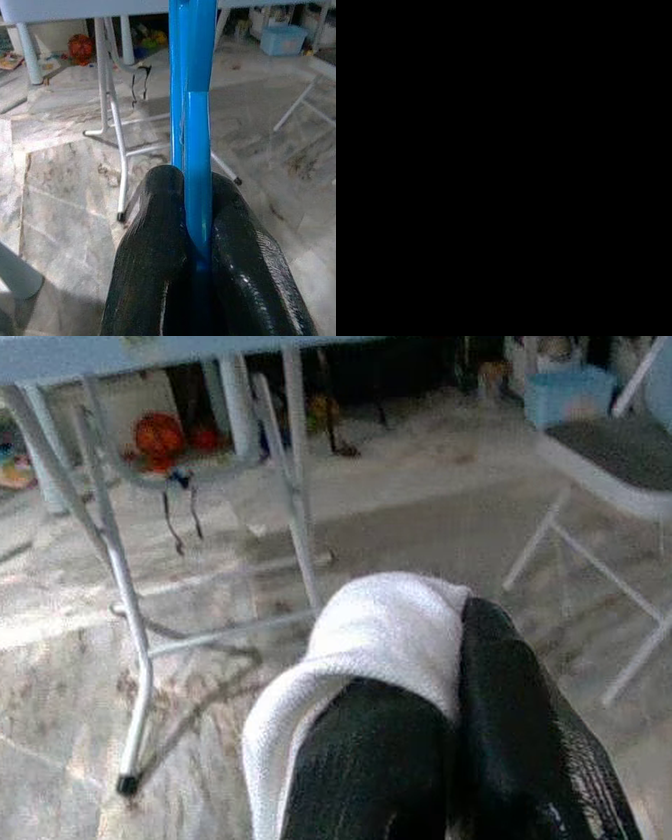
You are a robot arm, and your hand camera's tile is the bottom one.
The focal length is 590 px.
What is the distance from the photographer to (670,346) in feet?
3.421

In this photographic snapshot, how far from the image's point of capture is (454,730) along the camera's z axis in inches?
2.58

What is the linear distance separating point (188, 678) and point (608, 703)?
818 millimetres

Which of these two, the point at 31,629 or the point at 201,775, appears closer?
the point at 201,775

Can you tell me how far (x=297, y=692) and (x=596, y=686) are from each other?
1098 mm

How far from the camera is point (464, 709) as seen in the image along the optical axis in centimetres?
6.7

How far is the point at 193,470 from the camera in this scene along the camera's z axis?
42.19 inches

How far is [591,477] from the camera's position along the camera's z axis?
94.7 centimetres

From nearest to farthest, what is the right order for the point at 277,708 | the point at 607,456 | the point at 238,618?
the point at 277,708 → the point at 607,456 → the point at 238,618

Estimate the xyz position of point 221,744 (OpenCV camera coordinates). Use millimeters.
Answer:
(-204, 280, 1058)

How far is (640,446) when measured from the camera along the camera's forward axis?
3.205 feet

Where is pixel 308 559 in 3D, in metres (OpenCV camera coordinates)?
(-0.051, -0.052, 1.112)

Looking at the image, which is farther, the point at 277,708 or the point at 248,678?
the point at 248,678

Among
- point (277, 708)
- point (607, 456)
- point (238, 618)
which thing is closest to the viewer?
point (277, 708)

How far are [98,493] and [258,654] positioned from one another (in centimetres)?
44.3

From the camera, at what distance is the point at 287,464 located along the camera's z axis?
105.3cm

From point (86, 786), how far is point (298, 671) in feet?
3.570

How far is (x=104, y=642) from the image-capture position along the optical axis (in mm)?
1368

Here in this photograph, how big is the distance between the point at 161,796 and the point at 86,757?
0.192 metres

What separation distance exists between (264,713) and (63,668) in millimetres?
1369

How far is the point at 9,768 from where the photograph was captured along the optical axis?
1.088 m

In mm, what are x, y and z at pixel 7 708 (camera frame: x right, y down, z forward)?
(-654, 240, 1225)

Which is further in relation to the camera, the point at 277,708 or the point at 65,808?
the point at 65,808
